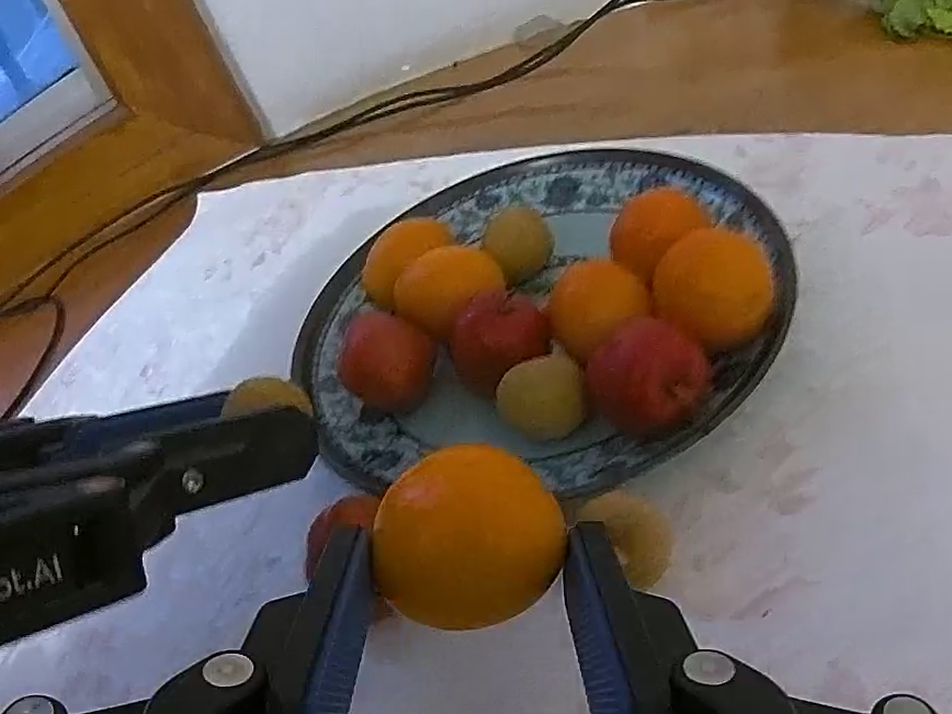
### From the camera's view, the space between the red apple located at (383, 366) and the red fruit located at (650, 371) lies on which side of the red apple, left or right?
Right

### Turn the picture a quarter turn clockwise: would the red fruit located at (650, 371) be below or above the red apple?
Below

